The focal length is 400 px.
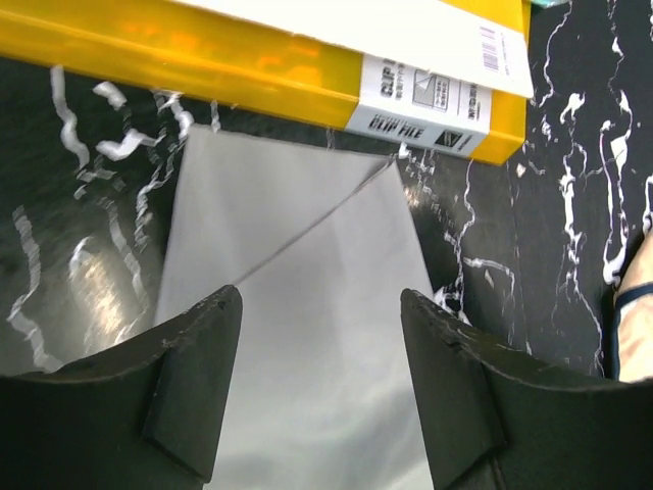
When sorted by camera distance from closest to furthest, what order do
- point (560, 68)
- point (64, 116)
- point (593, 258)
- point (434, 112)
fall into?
point (64, 116) < point (434, 112) < point (560, 68) < point (593, 258)

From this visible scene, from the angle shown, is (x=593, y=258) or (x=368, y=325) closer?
(x=368, y=325)

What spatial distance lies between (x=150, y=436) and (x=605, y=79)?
0.297 m

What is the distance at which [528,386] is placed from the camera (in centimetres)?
6.2

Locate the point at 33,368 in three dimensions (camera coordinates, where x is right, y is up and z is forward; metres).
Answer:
(-0.120, -0.048, 0.160)

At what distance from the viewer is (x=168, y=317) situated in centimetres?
17.4

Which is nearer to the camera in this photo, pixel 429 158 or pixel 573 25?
pixel 429 158

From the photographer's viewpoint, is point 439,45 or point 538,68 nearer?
point 439,45

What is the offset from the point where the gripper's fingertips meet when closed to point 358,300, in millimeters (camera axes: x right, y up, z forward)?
(17, -7, 53)

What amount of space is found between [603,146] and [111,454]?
0.957ft

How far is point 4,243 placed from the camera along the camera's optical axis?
0.153m

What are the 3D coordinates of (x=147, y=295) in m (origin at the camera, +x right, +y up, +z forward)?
(-0.078, -0.020, 0.171)

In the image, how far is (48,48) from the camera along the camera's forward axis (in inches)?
5.65

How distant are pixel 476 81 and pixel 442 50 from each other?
0.021m

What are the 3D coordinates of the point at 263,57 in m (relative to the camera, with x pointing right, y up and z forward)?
(-0.026, 0.077, 0.159)

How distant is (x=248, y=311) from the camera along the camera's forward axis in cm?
18.5

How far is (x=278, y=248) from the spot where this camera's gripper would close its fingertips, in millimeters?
47

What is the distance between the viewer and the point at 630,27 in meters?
0.242

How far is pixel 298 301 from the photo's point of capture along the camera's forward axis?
19.2 cm

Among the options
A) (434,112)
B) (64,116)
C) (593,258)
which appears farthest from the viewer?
(593,258)

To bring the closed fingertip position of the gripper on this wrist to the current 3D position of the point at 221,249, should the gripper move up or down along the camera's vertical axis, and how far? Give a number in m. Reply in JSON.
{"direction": "up", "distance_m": 0.019}

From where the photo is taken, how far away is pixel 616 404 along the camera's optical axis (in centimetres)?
4.4

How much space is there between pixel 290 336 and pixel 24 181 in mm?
127

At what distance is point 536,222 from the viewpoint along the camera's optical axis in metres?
0.234

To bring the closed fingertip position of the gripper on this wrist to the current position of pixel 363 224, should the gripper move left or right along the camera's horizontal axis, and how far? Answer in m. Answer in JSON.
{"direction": "right", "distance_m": 0.020}

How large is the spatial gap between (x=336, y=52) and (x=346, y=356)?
0.143 m

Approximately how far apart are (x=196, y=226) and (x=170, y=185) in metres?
0.020
